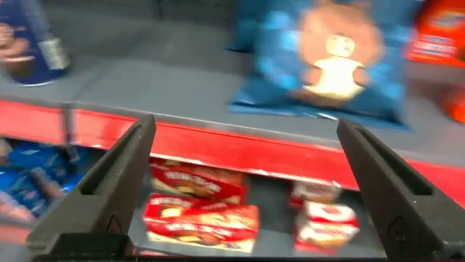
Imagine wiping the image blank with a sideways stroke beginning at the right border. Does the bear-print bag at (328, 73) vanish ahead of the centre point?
Yes

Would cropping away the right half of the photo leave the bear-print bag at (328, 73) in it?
No

